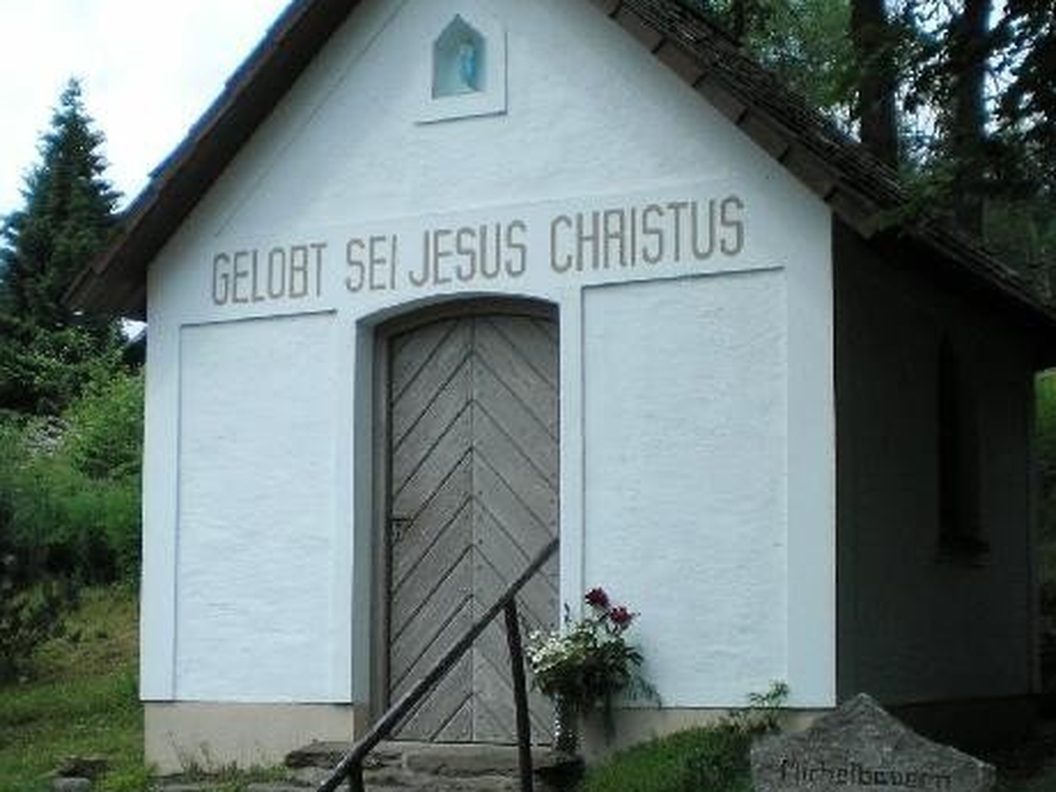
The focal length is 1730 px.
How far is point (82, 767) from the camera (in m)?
10.250
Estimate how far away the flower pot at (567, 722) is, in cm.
918.0
